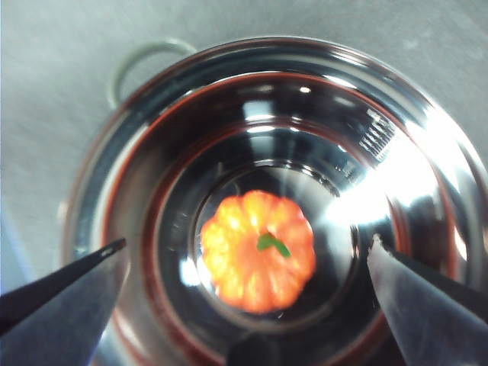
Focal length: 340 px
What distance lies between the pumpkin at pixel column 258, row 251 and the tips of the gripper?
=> The fingertips are 3.8 inches from the pumpkin at pixel column 258, row 251.
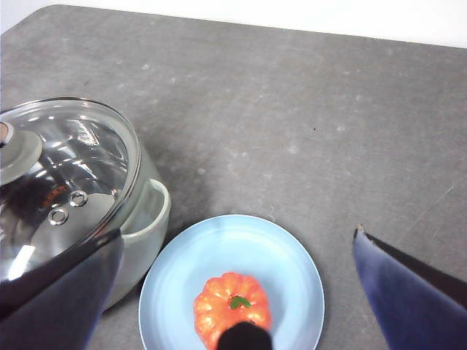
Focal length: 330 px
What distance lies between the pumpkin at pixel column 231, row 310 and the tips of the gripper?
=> The fingertips are 8.2 inches from the pumpkin at pixel column 231, row 310.
